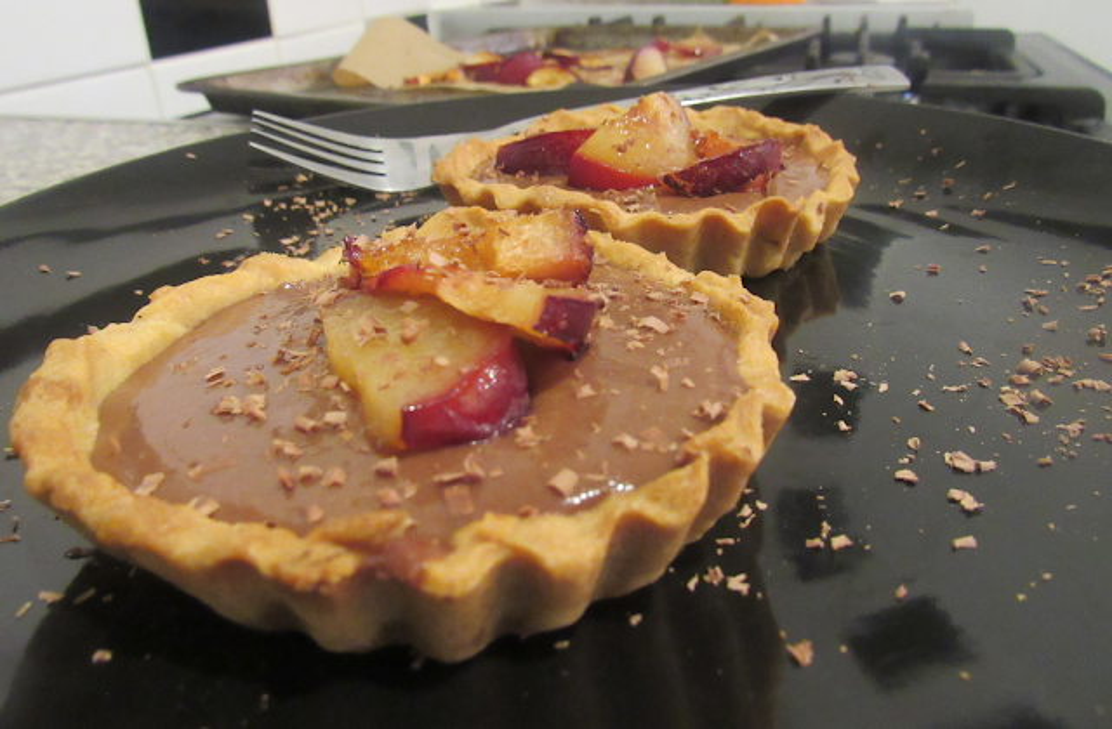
whether the golden pastry crust at <680, 233> is farther from the viewer than the chocolate tartlet at <365, 509>
Reply YES or NO. YES
quick check: the silver fork or pixel <461, 412> closer to cam? pixel <461, 412>
From the camera's point of view, which is nearer: pixel <1019, 290> or pixel <374, 469>? pixel <374, 469>
Depth reading at pixel <1109, 556>? Report lengths in cm. Digits only. 15
